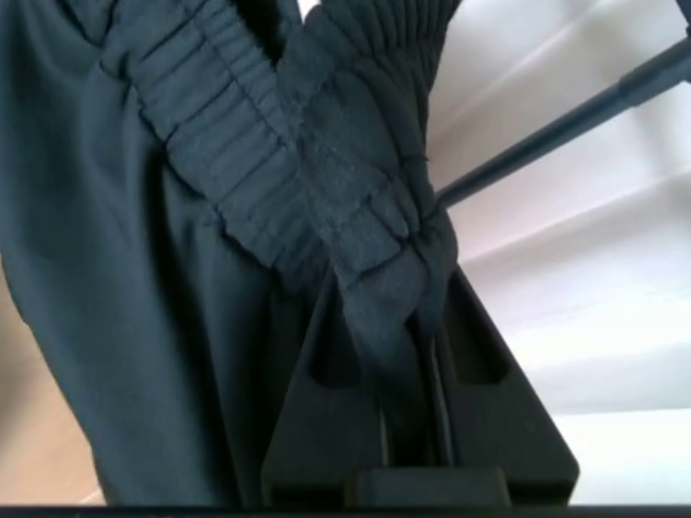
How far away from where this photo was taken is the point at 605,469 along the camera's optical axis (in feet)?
2.526

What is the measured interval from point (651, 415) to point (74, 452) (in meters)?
1.110

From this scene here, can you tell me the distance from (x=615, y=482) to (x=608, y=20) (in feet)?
2.352

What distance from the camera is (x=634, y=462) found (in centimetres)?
71.9

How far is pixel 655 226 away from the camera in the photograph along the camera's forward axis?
542 mm

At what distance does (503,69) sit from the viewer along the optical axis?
611mm

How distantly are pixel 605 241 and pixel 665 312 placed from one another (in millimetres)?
116

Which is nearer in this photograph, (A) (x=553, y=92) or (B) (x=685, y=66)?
(B) (x=685, y=66)

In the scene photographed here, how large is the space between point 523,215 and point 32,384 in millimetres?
1052

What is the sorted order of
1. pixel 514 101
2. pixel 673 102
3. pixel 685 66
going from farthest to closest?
pixel 514 101
pixel 673 102
pixel 685 66

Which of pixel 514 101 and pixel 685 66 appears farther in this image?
pixel 514 101

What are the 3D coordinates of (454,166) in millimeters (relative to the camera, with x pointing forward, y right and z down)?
(729, 172, -147)

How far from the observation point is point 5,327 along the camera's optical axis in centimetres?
100.8

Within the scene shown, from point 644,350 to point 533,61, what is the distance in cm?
41.4

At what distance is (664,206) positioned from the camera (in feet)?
1.726

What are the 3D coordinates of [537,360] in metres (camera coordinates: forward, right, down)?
(0.767, 0.322, 0.169)

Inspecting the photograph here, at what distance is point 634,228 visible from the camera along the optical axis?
56.3 centimetres

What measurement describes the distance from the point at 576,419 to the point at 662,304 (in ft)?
0.932

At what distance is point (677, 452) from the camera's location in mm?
652

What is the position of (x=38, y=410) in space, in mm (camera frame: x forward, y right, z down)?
(998, -660, 327)

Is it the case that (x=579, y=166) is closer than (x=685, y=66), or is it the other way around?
(x=685, y=66)

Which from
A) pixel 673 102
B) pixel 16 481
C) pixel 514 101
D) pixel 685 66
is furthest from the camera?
pixel 16 481

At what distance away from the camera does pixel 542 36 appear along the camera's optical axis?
1.813 feet
